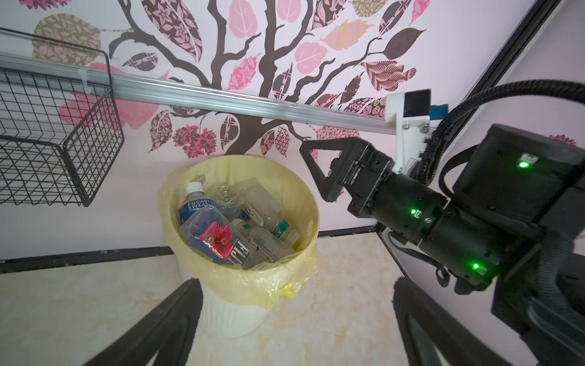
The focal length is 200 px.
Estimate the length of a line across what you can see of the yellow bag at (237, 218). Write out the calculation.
Physical size ~ 27.8 cm
Edges: (232, 303), (242, 155)
Size in pixels = sqrt((242 - 232)**2 + (303 - 155)**2) = 148 px
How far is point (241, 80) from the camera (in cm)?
39.6
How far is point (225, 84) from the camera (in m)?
0.392
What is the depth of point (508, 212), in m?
0.150
